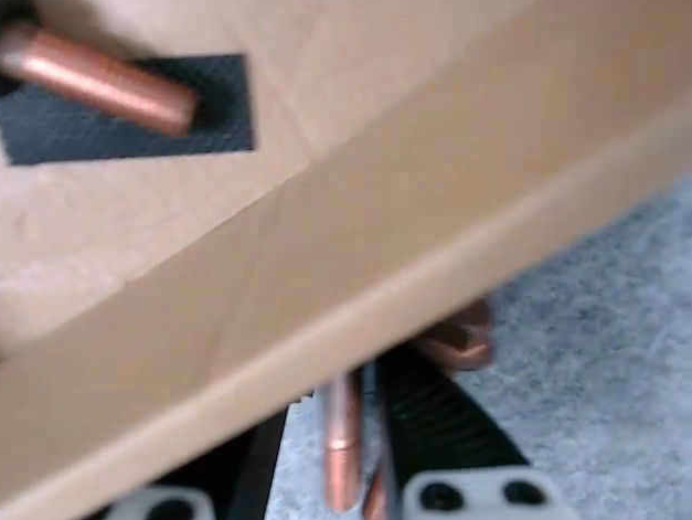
Find which of the copper bolt near (343, 448) and the spot at (97, 60) lies farther from the camera.
copper bolt near (343, 448)

Which has more distance from the camera: the spot at (509, 23) or the spot at (627, 326)?
spot at (627, 326)

What's the as-the-crow-flies distance from the spot at (627, 326) to the copper bolt near (343, 448)? (Unit: cm)
7.2

Where along the depth axis is the spot at (174, 197), counting from the camera? (Unit: cm)
10.3

I'd like the distance from the camera to the spot at (130, 144). (Unit: cm)
9.7

How far back from the lens is the spot at (177, 479)? (Unit: cm)
7.9

Let me check the distance from the spot at (174, 197) to the spot at (97, 60). (Unit: cm)
2.9

What's the camera's distance to the spot at (430, 400)? (Unit: cm)
9.4

